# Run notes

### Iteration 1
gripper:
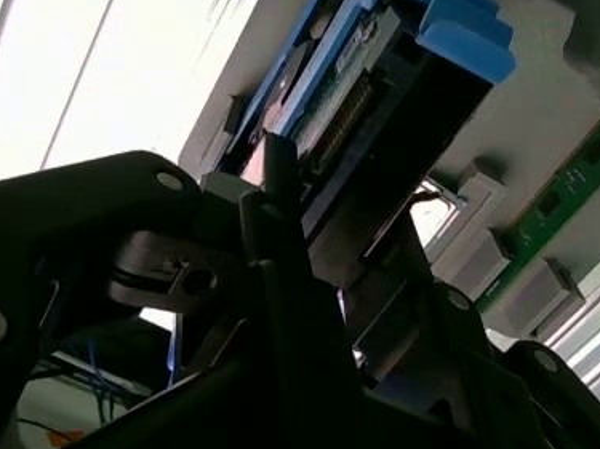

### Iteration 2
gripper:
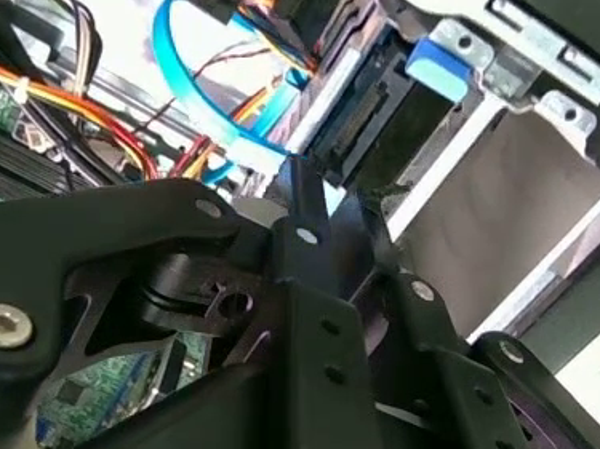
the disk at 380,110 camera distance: 18 cm
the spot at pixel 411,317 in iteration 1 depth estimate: 12 cm
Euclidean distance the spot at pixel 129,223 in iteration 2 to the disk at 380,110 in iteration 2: 10 cm
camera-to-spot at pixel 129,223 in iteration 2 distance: 10 cm
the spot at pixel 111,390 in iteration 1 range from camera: 122 cm
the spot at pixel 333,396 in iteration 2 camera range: 8 cm
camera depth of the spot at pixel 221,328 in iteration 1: 10 cm
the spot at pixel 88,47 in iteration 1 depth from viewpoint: 27 cm
